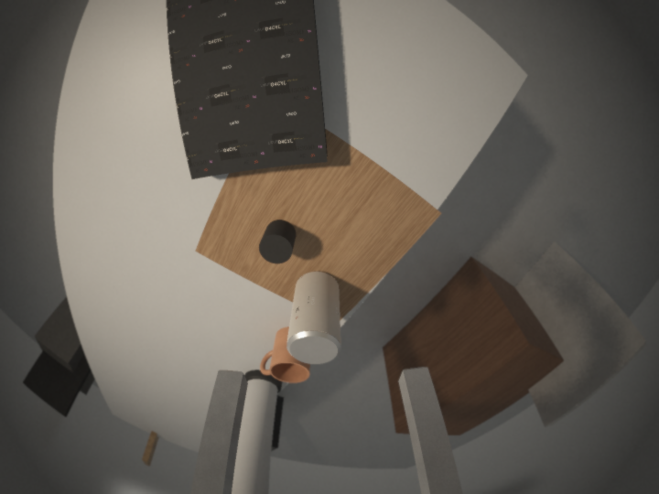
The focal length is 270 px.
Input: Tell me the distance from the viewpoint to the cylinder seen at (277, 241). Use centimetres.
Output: About 31.9 cm.
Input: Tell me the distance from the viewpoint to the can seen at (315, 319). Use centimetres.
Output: About 30.6 cm.
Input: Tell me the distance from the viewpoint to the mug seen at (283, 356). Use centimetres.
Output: About 40.2 cm.
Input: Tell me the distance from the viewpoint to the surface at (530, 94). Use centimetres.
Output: About 89.3 cm.
